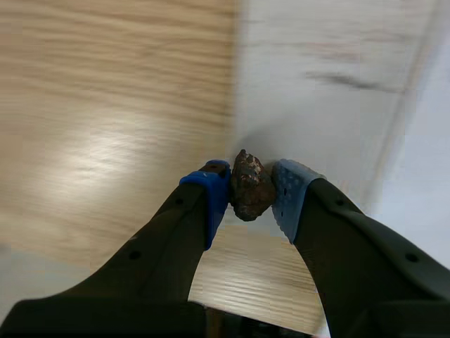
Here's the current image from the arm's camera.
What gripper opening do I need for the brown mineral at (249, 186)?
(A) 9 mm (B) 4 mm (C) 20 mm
(C) 20 mm
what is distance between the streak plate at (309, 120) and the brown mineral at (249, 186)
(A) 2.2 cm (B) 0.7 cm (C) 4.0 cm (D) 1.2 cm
(C) 4.0 cm
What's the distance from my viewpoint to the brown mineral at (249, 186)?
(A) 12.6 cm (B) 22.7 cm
(A) 12.6 cm
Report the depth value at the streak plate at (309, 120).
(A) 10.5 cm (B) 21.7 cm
(A) 10.5 cm
